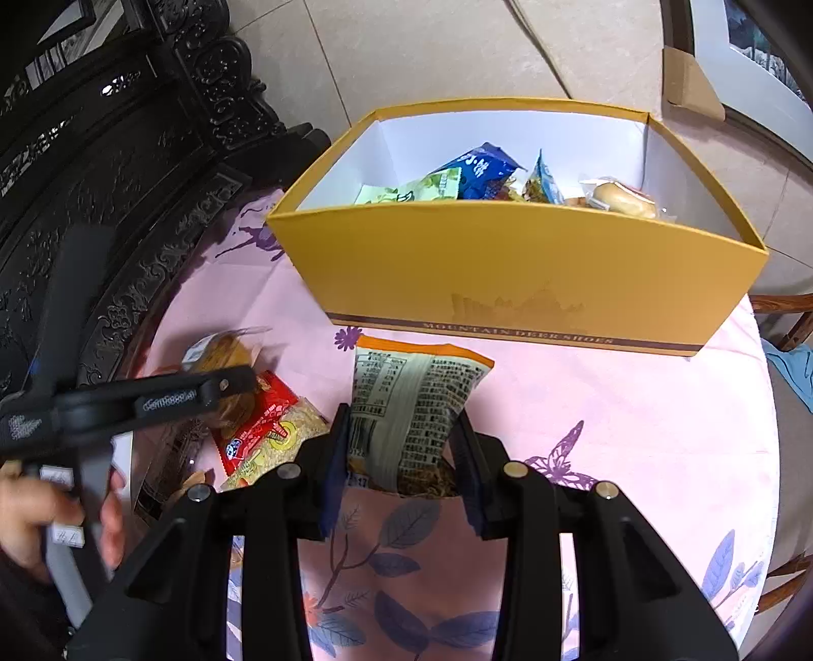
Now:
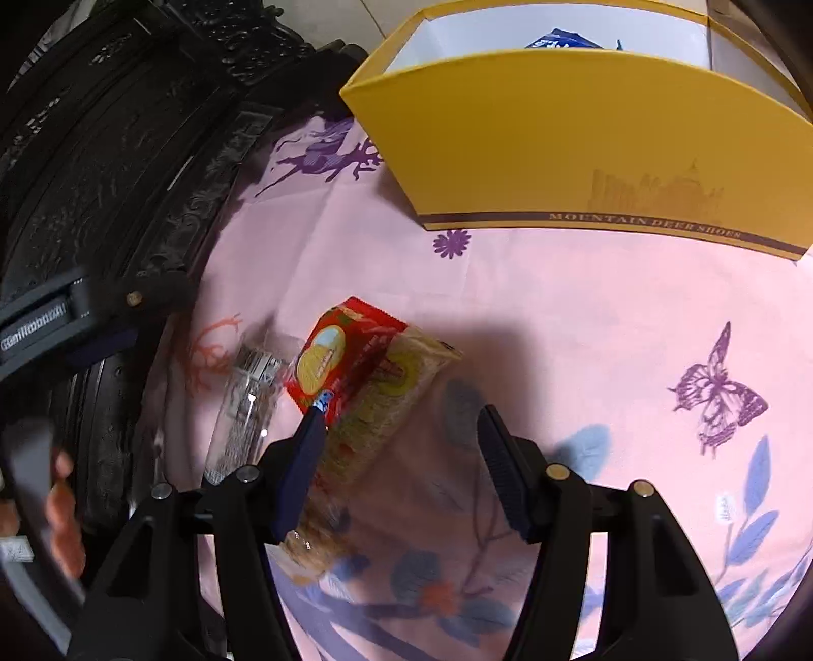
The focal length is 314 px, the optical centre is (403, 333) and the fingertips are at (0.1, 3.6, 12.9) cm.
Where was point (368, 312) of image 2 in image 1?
[275, 385]
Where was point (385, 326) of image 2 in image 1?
[283, 398]
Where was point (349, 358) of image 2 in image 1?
[254, 418]
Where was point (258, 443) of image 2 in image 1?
[186, 469]
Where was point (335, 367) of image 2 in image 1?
[244, 423]
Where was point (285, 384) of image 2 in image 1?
[210, 429]
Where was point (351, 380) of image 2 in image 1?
[255, 434]
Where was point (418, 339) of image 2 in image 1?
[304, 412]
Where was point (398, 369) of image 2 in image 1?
[284, 432]
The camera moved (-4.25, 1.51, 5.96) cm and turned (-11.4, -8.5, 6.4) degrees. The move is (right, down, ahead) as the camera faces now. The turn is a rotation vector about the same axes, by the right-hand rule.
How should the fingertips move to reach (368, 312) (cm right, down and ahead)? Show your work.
Same point in image 1: (275, 385)
Lens distortion: too large to triangulate
Depth by eye ≈ 19.2 cm
Right of the camera = (x - centre x) · depth / focal length = (368 - 403) · 19.2 / 314 = -2.1 cm
Down from the camera = (y - centre y) · depth / focal length = (312 - 333) · 19.2 / 314 = -1.3 cm
Offset = (right, down, depth) - fingertips = (-2.1, -1.3, 19.2) - (0.1, 3.6, 12.9) = (-2.2, -4.9, 6.3) cm
Between the fingers? no
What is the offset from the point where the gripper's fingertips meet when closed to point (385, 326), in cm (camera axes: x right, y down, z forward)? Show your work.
Same point in image 1: (283, 398)
Lens distortion: too large to triangulate
Depth by eye ≈ 17.8 cm
Right of the camera = (x - centre x) · depth / focal length = (385 - 403) · 17.8 / 314 = -1.0 cm
Down from the camera = (y - centre y) · depth / focal length = (326 - 333) · 17.8 / 314 = -0.4 cm
Offset = (right, down, depth) - fingertips = (-1.0, -0.4, 17.8) - (0.1, 3.6, 12.9) = (-1.1, -4.0, 4.9) cm
Between the fingers? no
